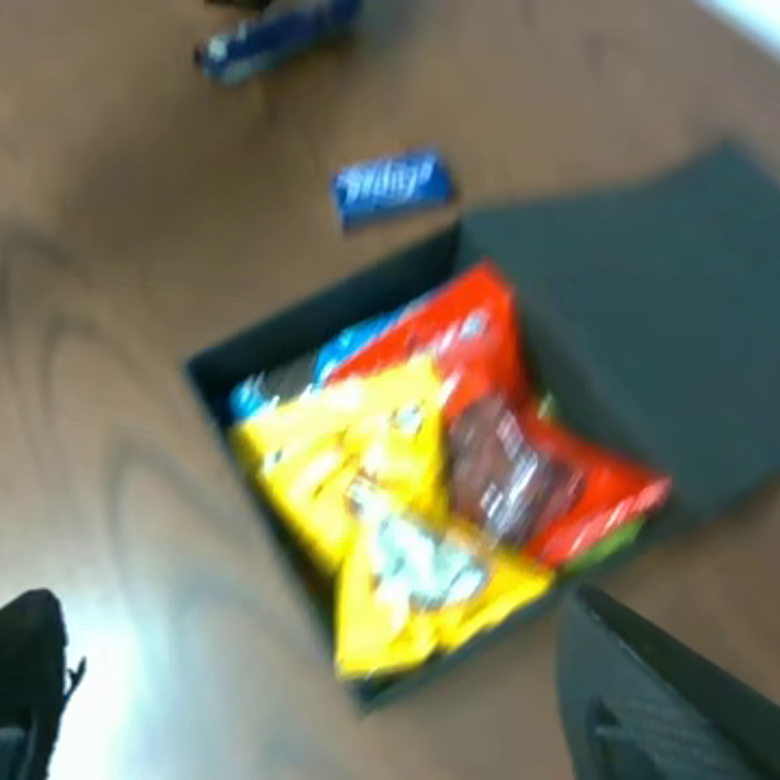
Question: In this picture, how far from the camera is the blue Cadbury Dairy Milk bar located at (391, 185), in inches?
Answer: 19.0 inches.

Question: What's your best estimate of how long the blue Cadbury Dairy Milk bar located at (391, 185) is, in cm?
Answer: 7.8 centimeters.

